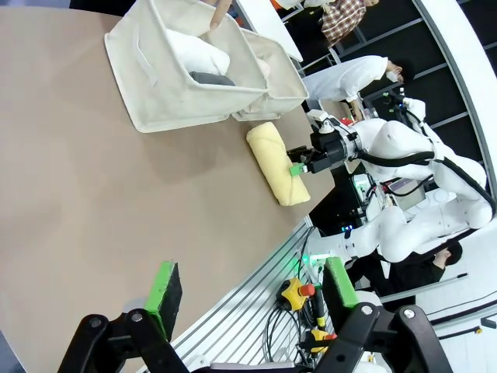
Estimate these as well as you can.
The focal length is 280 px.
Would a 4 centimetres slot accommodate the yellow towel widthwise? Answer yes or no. no
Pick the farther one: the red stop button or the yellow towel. the red stop button
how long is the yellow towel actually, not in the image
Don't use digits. twenty-two centimetres
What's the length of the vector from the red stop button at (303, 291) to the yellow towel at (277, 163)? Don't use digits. forty-one centimetres
